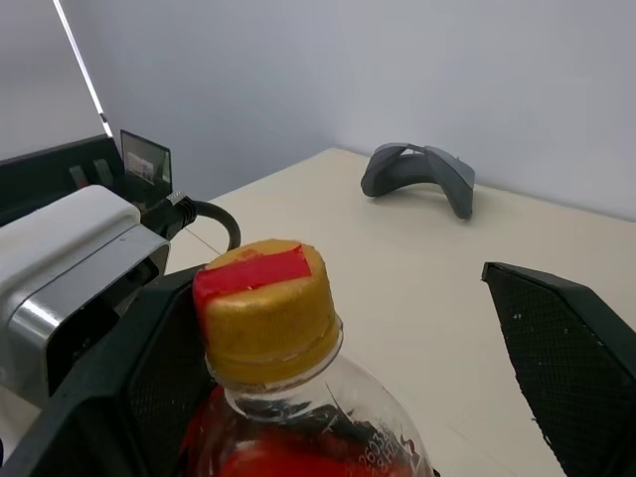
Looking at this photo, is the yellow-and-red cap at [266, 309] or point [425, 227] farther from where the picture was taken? Point [425, 227].
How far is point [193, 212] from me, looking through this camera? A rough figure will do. 14 cm.
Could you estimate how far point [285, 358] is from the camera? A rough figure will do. 7 cm.
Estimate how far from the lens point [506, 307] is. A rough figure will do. 9 cm.
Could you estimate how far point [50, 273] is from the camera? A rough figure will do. 9 cm.
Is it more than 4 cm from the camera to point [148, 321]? Yes.
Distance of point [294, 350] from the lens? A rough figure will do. 7 cm.
